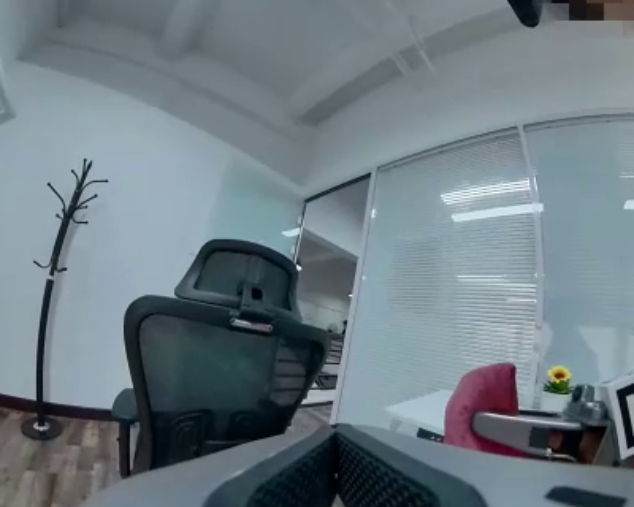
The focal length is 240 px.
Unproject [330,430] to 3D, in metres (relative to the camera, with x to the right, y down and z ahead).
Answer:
(0.006, 0.079, 0.089)

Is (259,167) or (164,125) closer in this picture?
(164,125)

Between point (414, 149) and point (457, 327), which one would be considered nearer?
point (457, 327)

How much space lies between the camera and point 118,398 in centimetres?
58.3

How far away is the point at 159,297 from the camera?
440 millimetres

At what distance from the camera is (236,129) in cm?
228.0

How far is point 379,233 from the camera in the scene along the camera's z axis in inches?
67.17

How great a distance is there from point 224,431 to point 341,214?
2.00 m

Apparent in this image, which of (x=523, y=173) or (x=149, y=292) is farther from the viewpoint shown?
(x=149, y=292)

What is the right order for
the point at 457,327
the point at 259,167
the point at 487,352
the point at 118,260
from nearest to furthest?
the point at 487,352, the point at 457,327, the point at 118,260, the point at 259,167

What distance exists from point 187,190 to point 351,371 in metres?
1.88

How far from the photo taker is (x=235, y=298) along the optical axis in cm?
54.7

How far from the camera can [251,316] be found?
481 millimetres

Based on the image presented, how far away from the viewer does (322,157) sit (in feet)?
8.68

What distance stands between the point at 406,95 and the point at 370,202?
45.23 inches

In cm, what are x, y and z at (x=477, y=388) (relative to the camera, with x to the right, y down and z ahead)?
(16.5, 13.2, 18.8)

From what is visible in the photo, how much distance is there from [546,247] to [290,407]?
1.31m

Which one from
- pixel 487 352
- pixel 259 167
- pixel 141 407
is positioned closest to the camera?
pixel 141 407

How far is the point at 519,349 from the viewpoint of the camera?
815 mm

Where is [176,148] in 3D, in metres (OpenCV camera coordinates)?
(-1.167, -0.923, 1.858)

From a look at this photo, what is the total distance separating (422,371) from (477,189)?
43.67 inches

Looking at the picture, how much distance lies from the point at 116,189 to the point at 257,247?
1652 mm

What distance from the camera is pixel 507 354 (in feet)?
2.77
